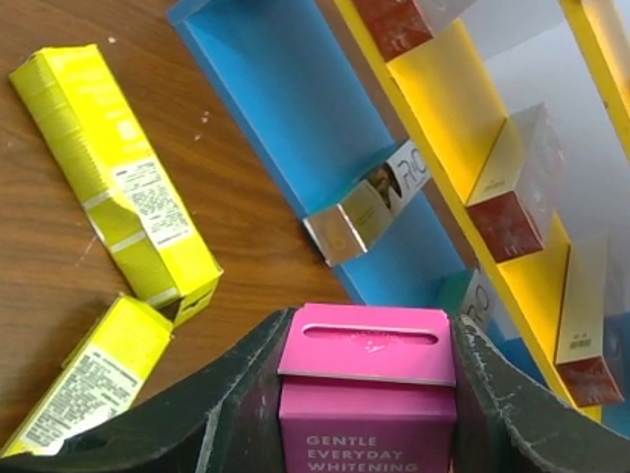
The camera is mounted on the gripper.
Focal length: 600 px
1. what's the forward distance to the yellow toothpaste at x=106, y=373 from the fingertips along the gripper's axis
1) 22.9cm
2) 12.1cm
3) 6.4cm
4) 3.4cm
3)
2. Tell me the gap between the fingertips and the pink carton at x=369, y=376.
2.3cm
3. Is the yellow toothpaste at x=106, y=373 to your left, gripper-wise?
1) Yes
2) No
1)
